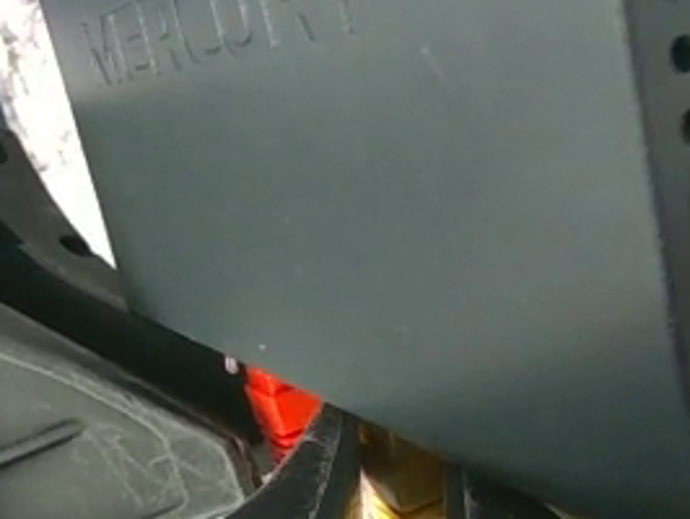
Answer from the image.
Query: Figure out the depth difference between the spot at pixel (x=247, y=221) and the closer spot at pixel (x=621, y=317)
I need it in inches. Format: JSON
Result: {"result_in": 2.5}
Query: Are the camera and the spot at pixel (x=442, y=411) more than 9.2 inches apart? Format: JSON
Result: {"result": false}
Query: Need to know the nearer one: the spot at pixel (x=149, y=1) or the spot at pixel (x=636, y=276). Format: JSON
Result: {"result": "spot at pixel (x=636, y=276)"}
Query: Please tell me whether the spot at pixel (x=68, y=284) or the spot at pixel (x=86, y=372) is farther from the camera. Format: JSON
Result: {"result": "spot at pixel (x=68, y=284)"}
